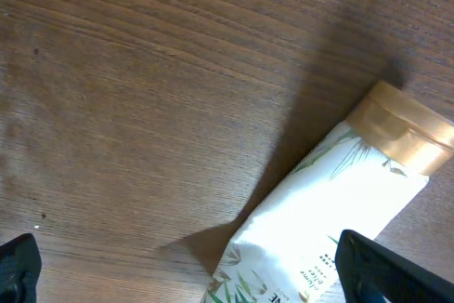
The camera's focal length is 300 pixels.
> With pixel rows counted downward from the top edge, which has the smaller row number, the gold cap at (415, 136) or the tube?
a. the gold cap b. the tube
a
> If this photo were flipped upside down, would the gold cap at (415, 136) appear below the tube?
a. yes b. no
a
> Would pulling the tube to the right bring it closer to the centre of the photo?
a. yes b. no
b
